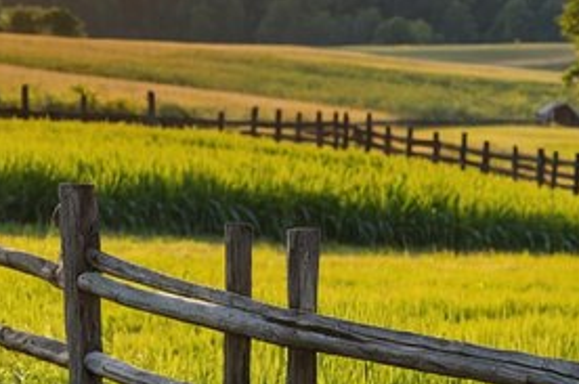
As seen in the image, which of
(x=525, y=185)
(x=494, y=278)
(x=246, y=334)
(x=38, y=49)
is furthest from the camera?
(x=38, y=49)

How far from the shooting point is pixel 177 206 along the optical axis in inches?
895

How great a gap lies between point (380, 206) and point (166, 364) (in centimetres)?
1519

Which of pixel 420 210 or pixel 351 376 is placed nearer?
pixel 351 376

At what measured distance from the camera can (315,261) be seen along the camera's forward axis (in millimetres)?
5961

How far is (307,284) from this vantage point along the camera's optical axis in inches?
235

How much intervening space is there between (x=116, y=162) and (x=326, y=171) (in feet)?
13.1

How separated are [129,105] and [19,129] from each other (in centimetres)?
1781

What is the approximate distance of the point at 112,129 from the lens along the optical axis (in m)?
32.0

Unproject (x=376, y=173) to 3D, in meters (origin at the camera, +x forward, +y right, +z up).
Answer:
(25.42, 1.64, 0.35)

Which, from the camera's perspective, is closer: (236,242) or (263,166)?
(236,242)

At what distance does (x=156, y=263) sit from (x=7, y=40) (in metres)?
66.4

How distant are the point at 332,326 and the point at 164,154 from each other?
64.6 feet

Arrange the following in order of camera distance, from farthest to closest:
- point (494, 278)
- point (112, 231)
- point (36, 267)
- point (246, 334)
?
point (112, 231) → point (494, 278) → point (36, 267) → point (246, 334)

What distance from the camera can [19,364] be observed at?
8.72 meters

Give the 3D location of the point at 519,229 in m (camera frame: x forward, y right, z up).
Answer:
(23.77, 4.03, -0.68)

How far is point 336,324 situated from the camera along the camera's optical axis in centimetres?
565

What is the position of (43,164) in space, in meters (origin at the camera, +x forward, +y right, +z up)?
(22.94, -4.29, 0.48)

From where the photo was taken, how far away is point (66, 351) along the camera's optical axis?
728 centimetres

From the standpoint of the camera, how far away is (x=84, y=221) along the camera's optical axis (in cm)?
713

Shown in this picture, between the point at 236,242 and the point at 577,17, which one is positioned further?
the point at 577,17

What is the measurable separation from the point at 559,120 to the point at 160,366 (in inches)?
2943

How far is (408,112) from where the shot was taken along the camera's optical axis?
7708 cm
